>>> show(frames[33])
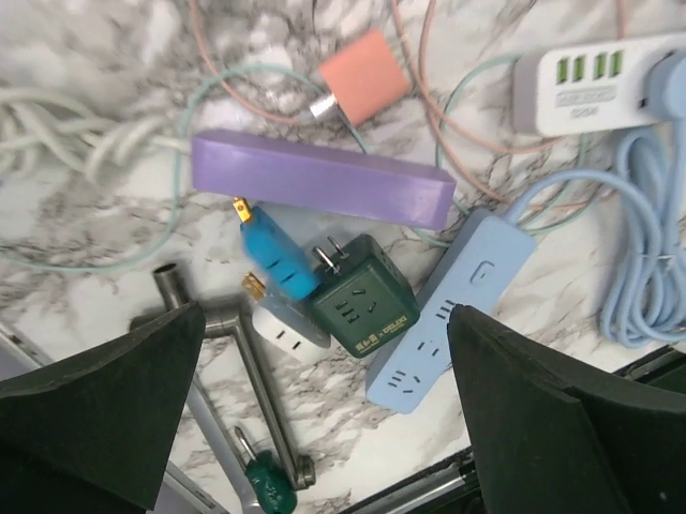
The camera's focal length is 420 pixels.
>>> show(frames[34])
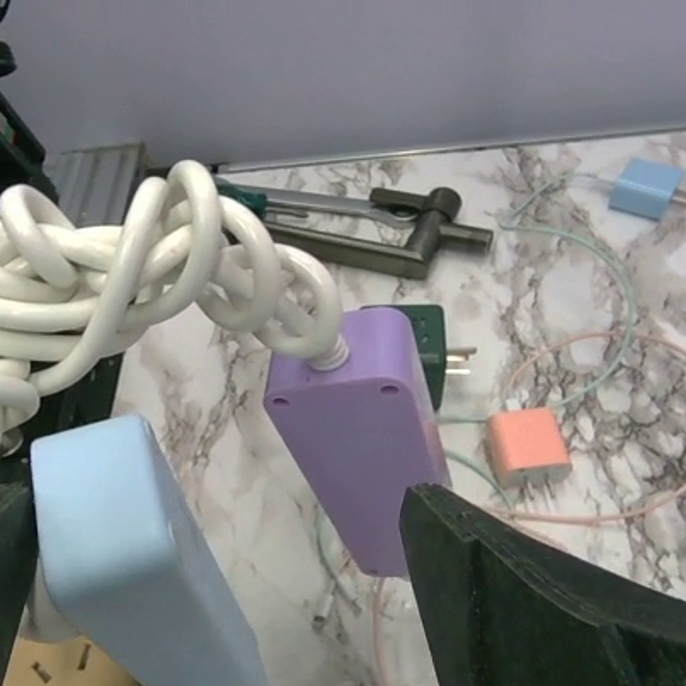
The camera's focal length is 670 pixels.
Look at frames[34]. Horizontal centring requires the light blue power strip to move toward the right.
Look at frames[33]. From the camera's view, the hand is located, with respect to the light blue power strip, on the left.
